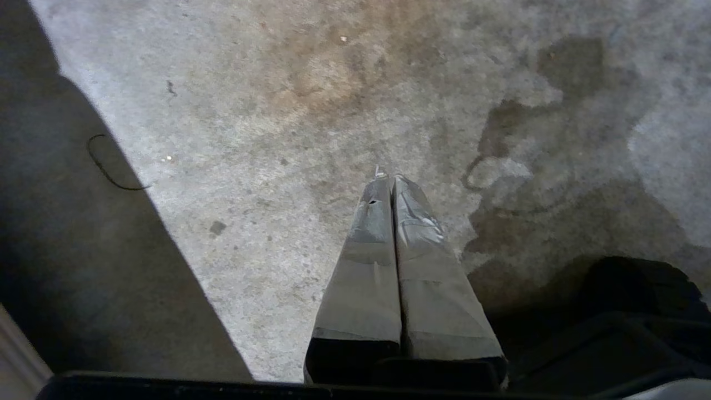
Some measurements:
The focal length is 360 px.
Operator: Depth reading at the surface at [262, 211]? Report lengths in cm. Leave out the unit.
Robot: 48.7
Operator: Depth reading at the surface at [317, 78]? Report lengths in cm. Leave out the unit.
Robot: 43.2
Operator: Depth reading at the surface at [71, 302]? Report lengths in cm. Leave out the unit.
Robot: 55.8
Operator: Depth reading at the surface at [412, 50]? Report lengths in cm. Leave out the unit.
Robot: 41.6
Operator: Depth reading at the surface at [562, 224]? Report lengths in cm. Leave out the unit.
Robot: 46.8
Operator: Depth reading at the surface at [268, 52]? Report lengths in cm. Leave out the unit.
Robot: 42.7
